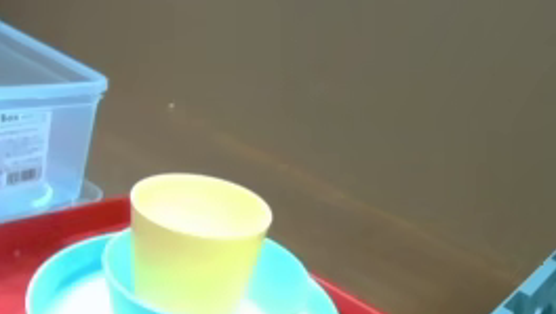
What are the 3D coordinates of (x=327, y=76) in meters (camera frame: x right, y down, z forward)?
(0.053, -0.080, 0.707)

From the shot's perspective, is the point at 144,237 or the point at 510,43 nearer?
the point at 144,237

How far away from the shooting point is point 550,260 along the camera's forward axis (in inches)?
15.78

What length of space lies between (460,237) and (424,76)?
0.513 ft

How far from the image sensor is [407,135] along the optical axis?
0.660m

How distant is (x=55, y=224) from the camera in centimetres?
50.2

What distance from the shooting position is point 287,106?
0.744 m

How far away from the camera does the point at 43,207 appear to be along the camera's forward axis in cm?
52.8

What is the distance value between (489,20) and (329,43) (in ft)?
0.555

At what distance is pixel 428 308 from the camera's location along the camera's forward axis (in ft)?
1.710

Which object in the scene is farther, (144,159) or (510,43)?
(144,159)

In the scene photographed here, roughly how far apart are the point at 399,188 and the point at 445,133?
0.076 m

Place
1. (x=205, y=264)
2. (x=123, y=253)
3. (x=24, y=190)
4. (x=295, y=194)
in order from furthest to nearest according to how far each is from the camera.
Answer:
1. (x=295, y=194)
2. (x=24, y=190)
3. (x=123, y=253)
4. (x=205, y=264)

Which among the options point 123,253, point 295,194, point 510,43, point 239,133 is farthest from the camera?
point 239,133

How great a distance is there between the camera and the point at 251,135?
2.563 ft

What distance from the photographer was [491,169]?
0.612 m

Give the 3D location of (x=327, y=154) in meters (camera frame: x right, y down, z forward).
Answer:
(0.054, -0.002, 0.723)

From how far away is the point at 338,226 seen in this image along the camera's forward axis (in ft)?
2.072

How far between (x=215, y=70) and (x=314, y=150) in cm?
15.2

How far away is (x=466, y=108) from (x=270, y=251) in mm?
266

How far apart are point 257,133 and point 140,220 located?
1.340 feet

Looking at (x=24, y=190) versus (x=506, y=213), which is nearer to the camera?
(x=24, y=190)

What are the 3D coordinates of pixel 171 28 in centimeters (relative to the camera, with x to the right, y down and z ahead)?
(-11.4, -14.2, 82.6)
